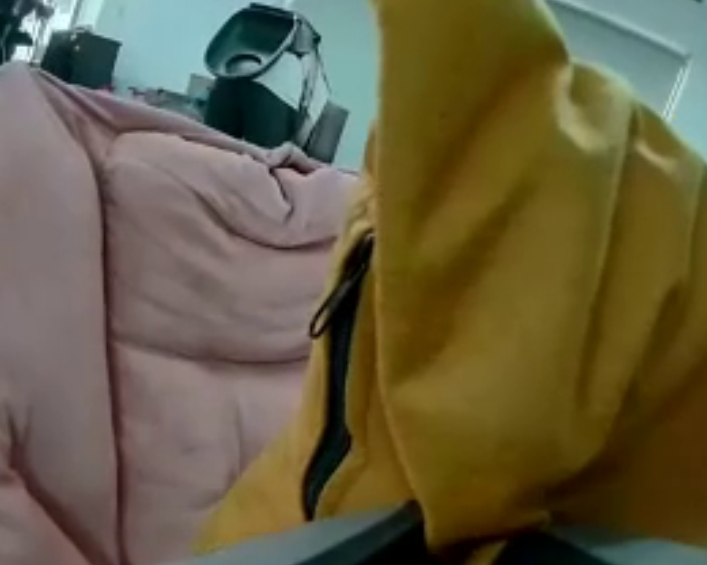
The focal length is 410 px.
Checking: how far is point <357, 9> from my camera right now in metres? Round it.
The picture puts point <357, 9> at a depth of 3.4m.
Checking: how far is the pink seat near <99, 354> from my camera right now in metres? Round it.
The picture puts the pink seat near <99, 354> at a depth of 0.4m.
Checking: how far is point <702, 9> from my camera right now in metres? Round it.
The picture puts point <702, 9> at a depth of 2.2m.
Checking: how far is point <205, 237> from my camera right now in metres? Round it.
The picture puts point <205, 237> at a depth of 0.4m.
Checking: how far is point <575, 20> from my camera right now in metres? Round it.
The picture puts point <575, 20> at a depth of 2.7m.
